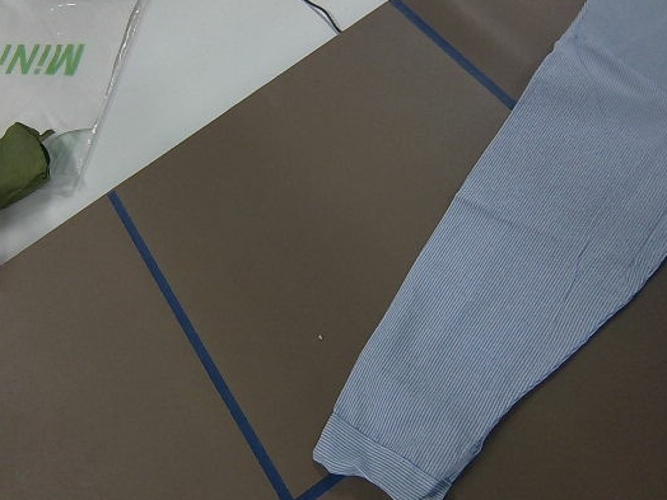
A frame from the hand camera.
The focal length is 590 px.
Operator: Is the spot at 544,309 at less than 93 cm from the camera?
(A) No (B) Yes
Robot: B
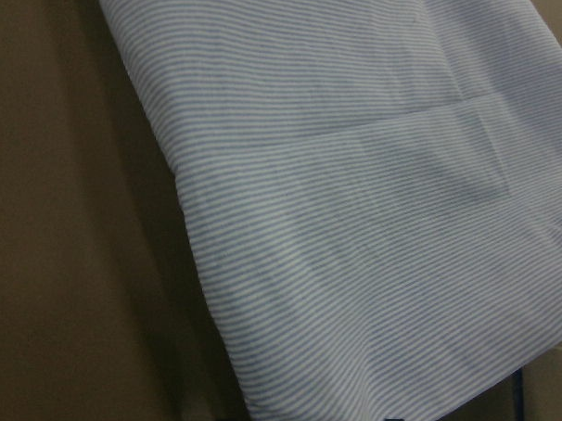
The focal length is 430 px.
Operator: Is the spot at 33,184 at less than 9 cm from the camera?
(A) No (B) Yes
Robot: A
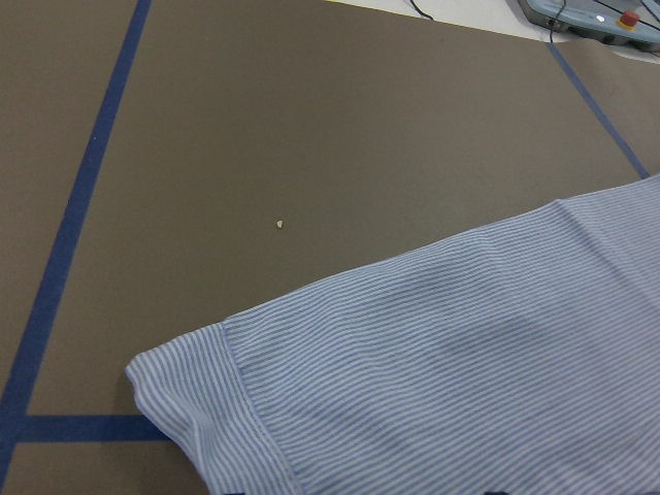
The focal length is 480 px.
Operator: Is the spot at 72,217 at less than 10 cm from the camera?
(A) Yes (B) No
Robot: B
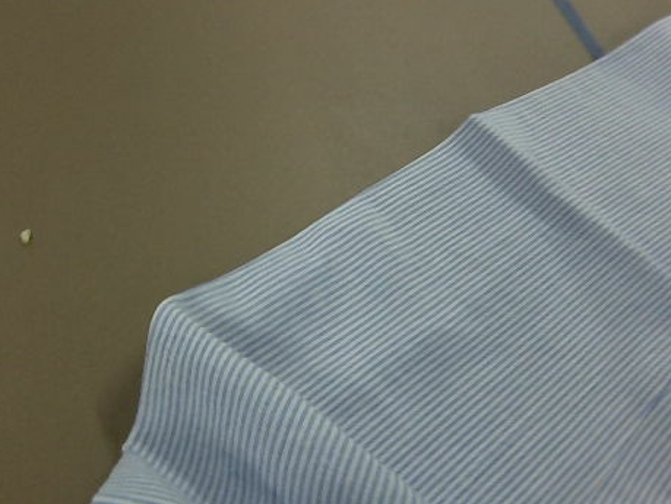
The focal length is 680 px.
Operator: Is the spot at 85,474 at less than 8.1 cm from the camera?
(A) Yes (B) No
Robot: B
